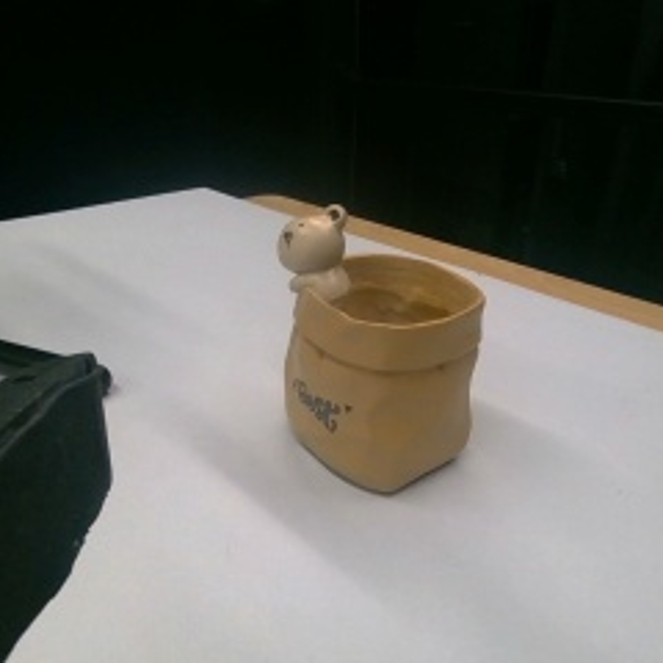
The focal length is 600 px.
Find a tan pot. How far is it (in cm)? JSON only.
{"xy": [379, 357], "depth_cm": 21.6}
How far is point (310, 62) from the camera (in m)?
1.43
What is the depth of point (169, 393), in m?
0.31
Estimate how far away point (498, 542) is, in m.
0.23
